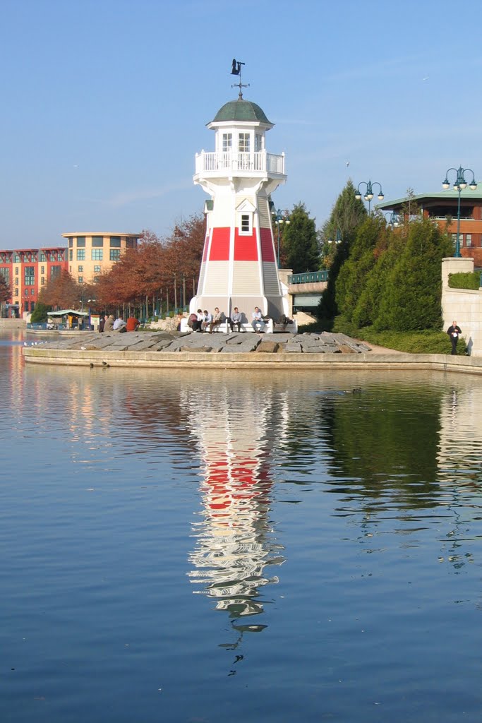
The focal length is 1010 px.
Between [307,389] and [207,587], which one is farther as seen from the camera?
[307,389]

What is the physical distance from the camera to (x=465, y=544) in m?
11.0

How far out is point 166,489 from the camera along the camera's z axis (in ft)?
46.0

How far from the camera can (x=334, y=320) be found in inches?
2089

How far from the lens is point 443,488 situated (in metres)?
14.2

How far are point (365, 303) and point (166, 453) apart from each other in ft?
108

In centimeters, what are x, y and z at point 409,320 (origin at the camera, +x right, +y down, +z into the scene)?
(743, -179, 4444)

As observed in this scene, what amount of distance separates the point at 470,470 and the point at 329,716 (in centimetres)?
966

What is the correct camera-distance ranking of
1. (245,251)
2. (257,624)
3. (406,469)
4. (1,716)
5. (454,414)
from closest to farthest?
(1,716)
(257,624)
(406,469)
(454,414)
(245,251)

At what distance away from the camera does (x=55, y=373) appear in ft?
130

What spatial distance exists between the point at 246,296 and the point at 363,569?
42.3 metres

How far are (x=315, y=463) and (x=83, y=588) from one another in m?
7.80

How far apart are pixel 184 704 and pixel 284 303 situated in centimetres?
4809

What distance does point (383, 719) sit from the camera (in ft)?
21.2

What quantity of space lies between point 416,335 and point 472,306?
3.22 m

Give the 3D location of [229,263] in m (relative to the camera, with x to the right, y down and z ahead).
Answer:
(-0.58, -5.02, 51.78)

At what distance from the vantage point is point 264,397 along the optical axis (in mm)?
27578

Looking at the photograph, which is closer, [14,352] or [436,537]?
[436,537]

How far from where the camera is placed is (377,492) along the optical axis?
45.6ft

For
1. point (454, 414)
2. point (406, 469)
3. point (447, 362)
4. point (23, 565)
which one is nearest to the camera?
point (23, 565)

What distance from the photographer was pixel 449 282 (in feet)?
143

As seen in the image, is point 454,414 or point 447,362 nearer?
point 454,414

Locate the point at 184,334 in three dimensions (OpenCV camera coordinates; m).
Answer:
(-2.76, -1.33, 49.25)
